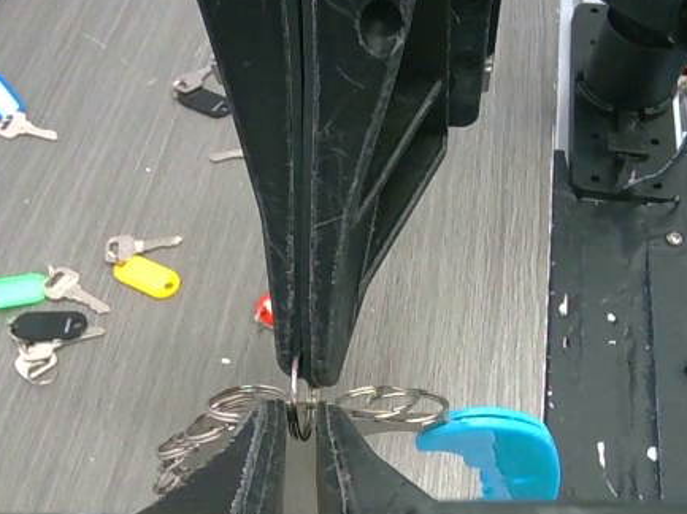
### If crop_x is updated from the black-tagged key at (34, 326)'s center x to the yellow-tagged key at (143, 275)'s center x, does the crop move toward the right or left?
right

### Which is nearer the right edge of the frame, the black-tagged key at (34, 326) or the yellow-tagged key at (143, 275)?
the yellow-tagged key

